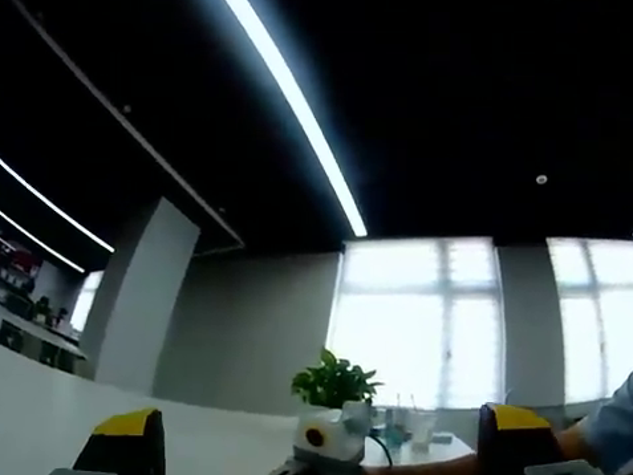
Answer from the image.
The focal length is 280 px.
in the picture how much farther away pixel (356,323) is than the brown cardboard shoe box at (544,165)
I can't see the brown cardboard shoe box here.
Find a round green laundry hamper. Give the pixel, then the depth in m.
I don't see a round green laundry hamper.
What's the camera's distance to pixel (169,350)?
The camera is 3.15m from pixel (169,350).
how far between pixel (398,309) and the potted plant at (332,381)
Around 1.71m, point to point.
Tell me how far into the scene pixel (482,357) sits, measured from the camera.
It's roughly 1.98m from the lens.
